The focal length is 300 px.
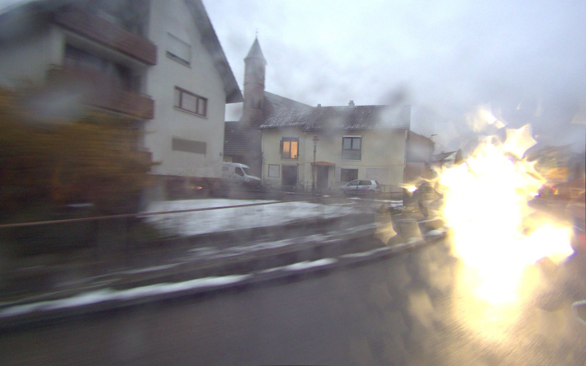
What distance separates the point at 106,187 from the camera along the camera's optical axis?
5.23 metres

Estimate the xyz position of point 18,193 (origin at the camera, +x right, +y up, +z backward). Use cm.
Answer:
(-437, -13, -475)

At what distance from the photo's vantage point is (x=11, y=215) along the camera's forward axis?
4753 mm

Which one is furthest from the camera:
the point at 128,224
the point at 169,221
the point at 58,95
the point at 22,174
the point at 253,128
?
the point at 253,128

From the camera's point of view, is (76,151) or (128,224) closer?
(76,151)

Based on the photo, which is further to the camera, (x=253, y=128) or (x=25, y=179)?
(x=253, y=128)

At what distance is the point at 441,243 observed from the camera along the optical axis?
319 inches

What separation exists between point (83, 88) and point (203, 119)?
1524cm

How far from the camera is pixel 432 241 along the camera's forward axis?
8.32m

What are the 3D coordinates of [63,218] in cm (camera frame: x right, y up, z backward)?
(-391, -54, -507)

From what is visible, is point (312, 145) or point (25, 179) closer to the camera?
point (25, 179)

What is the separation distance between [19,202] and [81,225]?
0.92 meters

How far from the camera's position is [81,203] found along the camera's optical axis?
17.2 feet

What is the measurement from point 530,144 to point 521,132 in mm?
1870

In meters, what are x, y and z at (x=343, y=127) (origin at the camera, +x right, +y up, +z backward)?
(4.49, 5.19, -28.15)

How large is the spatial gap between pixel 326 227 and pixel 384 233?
4.99 feet

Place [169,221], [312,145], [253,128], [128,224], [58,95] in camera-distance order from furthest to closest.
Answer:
[253,128] → [312,145] → [169,221] → [128,224] → [58,95]

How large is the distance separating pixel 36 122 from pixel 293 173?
87.7ft

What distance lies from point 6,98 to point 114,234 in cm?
254

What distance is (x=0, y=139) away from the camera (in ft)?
14.2

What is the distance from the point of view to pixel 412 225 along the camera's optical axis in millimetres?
8733

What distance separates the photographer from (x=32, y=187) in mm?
4732

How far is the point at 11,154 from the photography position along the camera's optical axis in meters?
4.41
